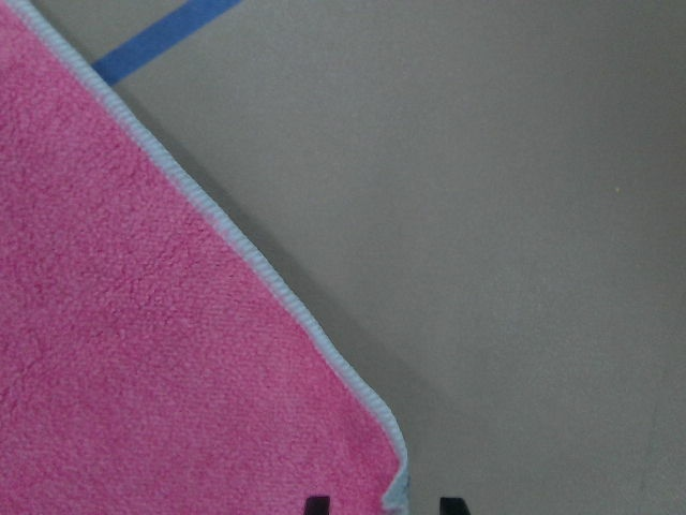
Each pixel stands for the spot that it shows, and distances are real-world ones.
<question>What's the distance between the spot at pixel [225, 271] and the spot at pixel [75, 352]? A rough figure will do.</question>
<answer>59 mm</answer>
<question>From where this photo was taken, how far away is the spot at pixel [84, 57]? A rough figure will do.</question>
<answer>175 mm</answer>
<question>Give the depth of the spot at pixel [402, 42] relative to the camera. A rough figure will do.</question>
<answer>183 mm</answer>
